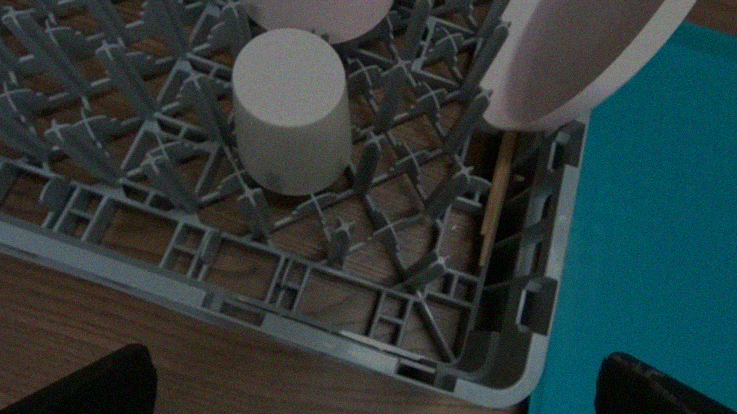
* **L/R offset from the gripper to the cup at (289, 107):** left: 1.7 in
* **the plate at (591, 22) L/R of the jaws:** right
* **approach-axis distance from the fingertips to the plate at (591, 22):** 9.9 in
